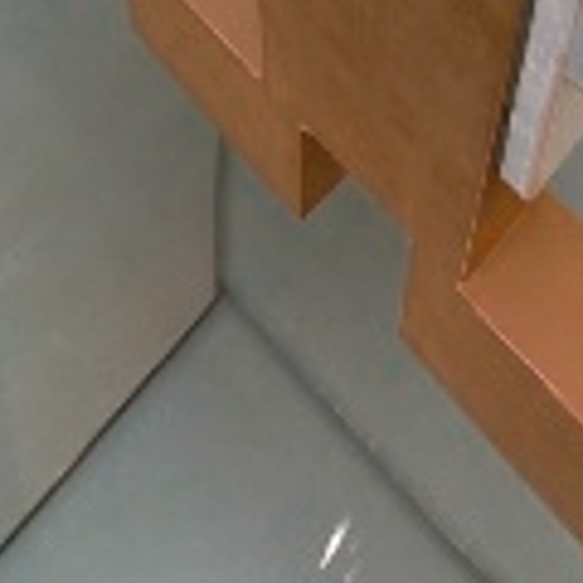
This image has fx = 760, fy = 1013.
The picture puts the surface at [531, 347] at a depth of 0.153 m.
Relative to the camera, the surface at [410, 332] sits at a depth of 0.182 m.
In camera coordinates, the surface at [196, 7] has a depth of 0.197 m.
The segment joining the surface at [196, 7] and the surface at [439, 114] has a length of 0.086 m.
